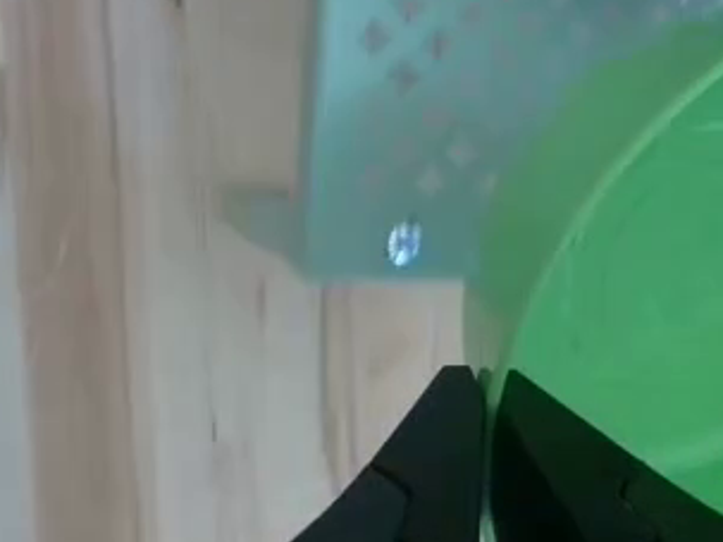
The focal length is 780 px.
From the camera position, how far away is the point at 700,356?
6.20 inches

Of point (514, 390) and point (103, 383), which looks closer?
point (514, 390)

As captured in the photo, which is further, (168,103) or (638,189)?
(168,103)

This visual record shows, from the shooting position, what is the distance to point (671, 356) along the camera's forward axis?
6.17 inches

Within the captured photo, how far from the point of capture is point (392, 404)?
1.130 ft

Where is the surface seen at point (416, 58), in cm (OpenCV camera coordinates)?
(1.3, -4.9, 18.0)

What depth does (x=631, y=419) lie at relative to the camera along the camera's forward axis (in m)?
0.16

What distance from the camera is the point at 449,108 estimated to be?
0.605 ft

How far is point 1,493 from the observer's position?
291 mm

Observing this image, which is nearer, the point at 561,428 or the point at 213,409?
the point at 561,428

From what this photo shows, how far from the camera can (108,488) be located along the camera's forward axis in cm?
30.5

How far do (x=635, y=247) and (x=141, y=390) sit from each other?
0.21 meters

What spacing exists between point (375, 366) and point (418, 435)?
0.26 meters

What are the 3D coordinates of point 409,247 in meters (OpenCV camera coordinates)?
(0.012, -0.006, 0.186)

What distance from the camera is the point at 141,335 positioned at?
0.993 feet

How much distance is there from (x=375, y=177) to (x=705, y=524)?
0.13 m

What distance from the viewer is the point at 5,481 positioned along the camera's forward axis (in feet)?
0.96

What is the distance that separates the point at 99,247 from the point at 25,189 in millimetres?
32

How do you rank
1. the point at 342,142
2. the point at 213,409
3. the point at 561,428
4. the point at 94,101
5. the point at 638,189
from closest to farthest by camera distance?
the point at 561,428, the point at 638,189, the point at 342,142, the point at 94,101, the point at 213,409

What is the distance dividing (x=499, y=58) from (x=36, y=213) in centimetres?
18.0

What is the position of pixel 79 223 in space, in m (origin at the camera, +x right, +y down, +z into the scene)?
(-0.102, -0.017, 0.290)

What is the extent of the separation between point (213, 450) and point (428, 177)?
0.588 ft

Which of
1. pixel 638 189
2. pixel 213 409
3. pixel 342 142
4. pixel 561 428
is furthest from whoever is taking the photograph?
pixel 213 409
